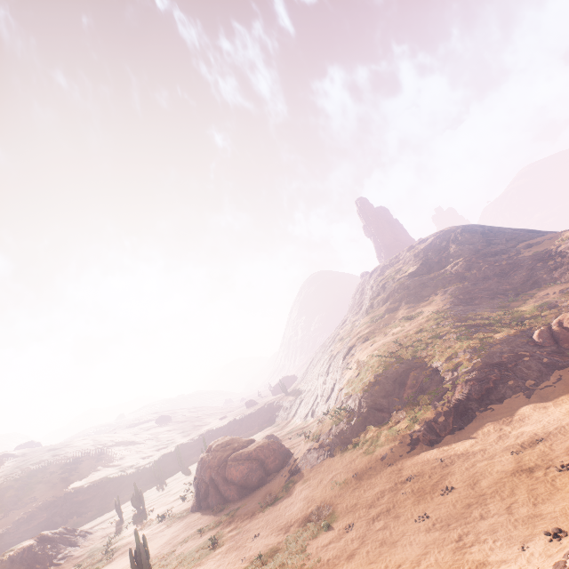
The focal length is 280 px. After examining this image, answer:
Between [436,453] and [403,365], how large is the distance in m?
10.7

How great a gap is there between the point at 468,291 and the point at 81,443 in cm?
9657

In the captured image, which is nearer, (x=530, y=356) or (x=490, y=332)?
(x=530, y=356)

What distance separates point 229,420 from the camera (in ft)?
235

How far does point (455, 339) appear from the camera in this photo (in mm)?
28672

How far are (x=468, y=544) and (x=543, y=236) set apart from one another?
5430 cm

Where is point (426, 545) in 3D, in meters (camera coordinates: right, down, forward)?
(5.69, 10.48, 11.42)

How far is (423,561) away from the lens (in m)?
10.7

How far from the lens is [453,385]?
2300 cm

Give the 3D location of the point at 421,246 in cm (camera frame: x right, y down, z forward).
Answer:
(3256, -896, 6744)

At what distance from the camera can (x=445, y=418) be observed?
20672 millimetres

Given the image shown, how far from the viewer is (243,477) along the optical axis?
26.7 metres

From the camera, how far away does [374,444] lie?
842 inches

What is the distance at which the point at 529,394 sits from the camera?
1959 cm

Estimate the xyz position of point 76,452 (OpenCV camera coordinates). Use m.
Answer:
(-50.85, 41.05, 69.69)

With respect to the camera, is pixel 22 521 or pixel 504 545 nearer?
pixel 504 545

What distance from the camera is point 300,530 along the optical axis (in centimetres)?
1645

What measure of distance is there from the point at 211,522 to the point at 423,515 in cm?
1871

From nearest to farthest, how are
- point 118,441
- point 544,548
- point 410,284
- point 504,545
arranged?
point 544,548 < point 504,545 < point 410,284 < point 118,441

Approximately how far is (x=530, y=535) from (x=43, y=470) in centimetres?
8718

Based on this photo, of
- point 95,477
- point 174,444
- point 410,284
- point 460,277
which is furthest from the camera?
point 174,444

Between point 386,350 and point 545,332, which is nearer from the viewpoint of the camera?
point 545,332

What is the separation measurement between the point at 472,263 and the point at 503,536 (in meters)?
47.3
